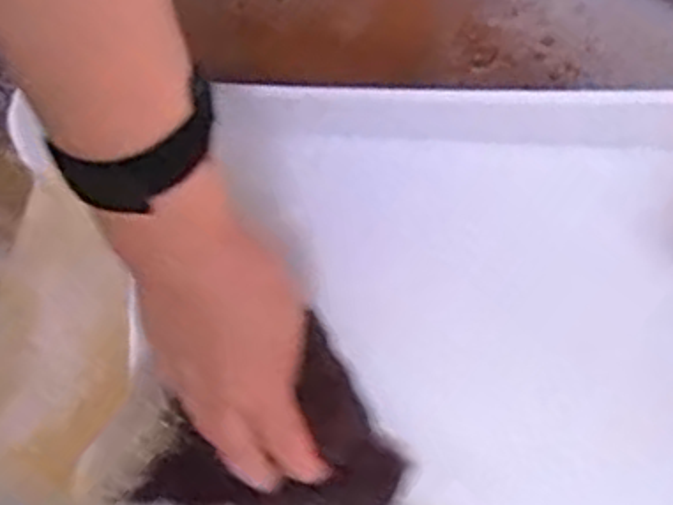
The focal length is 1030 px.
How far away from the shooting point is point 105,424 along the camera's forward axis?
0.569 metres

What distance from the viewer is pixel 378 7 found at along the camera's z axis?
0.631 metres

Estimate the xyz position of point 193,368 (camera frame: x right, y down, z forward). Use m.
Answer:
(-0.066, 0.054, 0.486)

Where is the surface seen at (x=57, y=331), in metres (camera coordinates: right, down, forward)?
(-0.157, 0.044, 0.591)

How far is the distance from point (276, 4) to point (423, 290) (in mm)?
224

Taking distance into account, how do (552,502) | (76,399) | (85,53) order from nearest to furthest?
(85,53), (552,502), (76,399)

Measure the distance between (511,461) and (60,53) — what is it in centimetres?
28.5

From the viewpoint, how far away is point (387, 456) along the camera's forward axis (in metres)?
0.521

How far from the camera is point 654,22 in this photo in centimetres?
62.4

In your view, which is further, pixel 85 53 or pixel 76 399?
pixel 76 399

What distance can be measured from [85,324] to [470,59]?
0.274 meters

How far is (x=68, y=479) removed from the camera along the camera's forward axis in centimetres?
56.5

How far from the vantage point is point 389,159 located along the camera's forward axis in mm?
507

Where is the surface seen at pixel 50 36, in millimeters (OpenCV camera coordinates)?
(-94, -71, 344)

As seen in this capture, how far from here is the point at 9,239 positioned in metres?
0.608

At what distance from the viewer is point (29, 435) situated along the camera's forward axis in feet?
1.879

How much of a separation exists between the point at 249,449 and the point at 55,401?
0.135 m

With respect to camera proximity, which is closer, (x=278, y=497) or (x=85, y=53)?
(x=85, y=53)

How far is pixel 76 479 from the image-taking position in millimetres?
565

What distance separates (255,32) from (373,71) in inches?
2.99

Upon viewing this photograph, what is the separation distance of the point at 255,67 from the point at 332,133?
0.449ft

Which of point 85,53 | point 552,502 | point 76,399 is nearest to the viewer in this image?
point 85,53

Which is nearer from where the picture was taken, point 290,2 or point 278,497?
point 278,497
